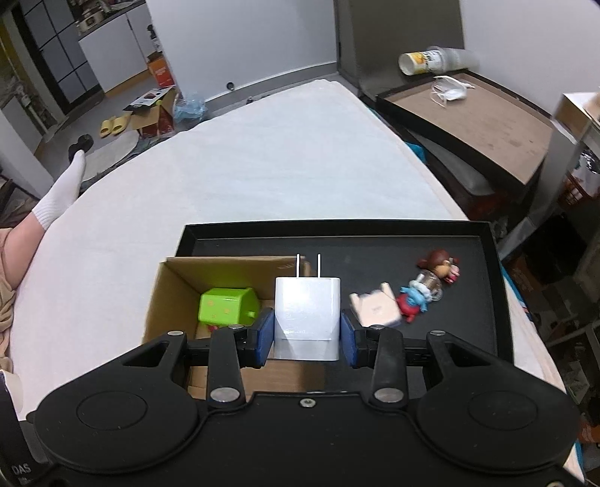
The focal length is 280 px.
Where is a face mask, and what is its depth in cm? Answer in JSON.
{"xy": [446, 88], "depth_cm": 56.0}
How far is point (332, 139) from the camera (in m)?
0.463
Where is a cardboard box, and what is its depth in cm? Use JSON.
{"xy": [182, 278], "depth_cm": 28.6}
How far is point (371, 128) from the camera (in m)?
0.467
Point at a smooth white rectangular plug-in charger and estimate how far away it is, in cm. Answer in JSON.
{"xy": [307, 303], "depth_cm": 13.3}
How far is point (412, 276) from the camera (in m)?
0.324
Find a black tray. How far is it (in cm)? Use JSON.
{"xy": [363, 252], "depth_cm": 34.7}
